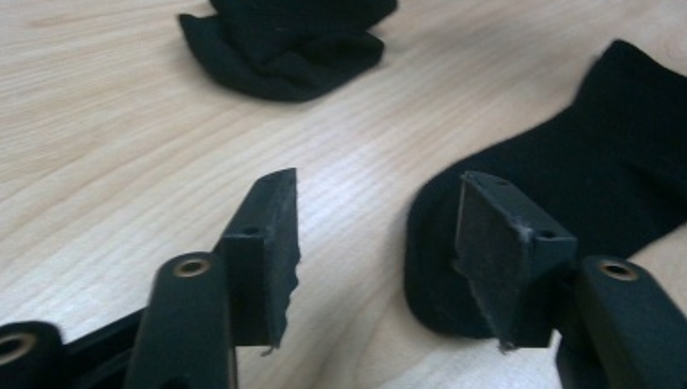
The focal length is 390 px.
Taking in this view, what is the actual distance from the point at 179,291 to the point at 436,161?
0.478ft

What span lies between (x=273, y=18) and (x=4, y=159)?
0.428ft

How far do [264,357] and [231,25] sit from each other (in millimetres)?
152

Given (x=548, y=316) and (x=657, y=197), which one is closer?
(x=548, y=316)

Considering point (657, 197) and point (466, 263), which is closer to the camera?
point (466, 263)

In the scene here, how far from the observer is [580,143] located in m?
0.211

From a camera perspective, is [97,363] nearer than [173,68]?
Yes

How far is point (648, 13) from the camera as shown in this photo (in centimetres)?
34.8

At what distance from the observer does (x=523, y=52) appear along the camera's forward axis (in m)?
0.264

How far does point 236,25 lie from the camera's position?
187 millimetres

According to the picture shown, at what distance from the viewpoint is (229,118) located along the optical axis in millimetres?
179

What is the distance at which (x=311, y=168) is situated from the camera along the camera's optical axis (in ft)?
0.558

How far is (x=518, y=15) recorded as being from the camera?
29.7 centimetres

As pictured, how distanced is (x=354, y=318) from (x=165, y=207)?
0.081 m

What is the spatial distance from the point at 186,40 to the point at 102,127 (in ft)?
0.190

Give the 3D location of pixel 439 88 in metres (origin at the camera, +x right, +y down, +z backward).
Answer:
(0.055, -0.061, -0.222)

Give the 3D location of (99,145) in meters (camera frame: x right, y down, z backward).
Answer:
(-0.100, -0.020, -0.157)

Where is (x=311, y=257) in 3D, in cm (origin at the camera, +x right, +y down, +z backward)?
(-1.2, 2.4, -14.5)

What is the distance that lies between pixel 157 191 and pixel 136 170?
14mm

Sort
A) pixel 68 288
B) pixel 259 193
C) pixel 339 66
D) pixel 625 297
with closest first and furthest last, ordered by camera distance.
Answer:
1. pixel 625 297
2. pixel 259 193
3. pixel 68 288
4. pixel 339 66

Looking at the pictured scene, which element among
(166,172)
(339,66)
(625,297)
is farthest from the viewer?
(339,66)

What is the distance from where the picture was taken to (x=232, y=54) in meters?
0.182

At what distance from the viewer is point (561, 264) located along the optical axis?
0.240ft
